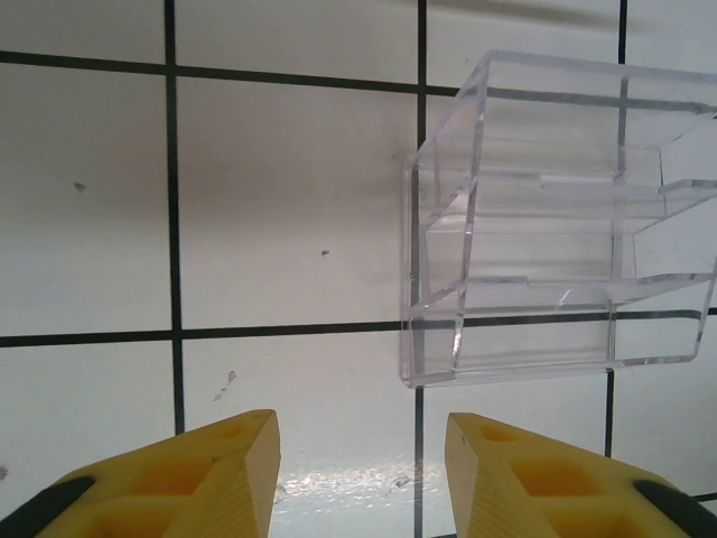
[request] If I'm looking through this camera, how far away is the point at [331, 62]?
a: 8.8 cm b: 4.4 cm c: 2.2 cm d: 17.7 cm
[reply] d
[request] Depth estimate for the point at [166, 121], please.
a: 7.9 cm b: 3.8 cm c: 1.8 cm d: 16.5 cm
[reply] d
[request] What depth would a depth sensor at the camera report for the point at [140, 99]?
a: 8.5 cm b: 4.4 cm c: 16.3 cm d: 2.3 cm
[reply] c
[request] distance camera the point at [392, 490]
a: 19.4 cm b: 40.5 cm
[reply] a
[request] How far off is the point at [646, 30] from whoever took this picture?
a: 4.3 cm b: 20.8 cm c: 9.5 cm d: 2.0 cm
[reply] b
